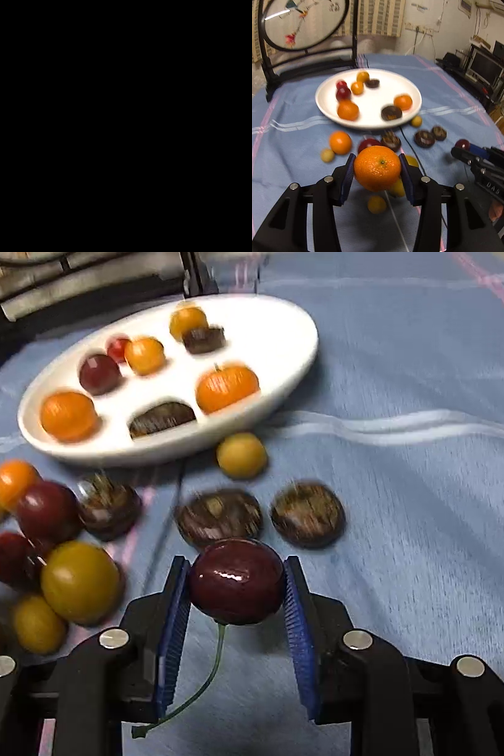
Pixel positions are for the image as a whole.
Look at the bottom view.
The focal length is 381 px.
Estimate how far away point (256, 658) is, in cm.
14.4
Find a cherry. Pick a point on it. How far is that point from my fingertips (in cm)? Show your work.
Where the fingertips would meet: pixel (239, 576), depth ≈ 12.9 cm
Cherry: pixel (236, 589), depth ≈ 10.4 cm
Forward = object depth - fingertip depth = 10.4 - 12.9 = -2.5 cm
Right of the fingertips ≈ -0.1 cm
Down from the fingertips ≈ -0.3 cm
Straight-line distance = √(forward² + right² + down²) = √((-2.5)² + (-0.1)² + (-0.3)²) = 2.5 cm
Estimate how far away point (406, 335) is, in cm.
31.1
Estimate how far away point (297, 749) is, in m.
0.11
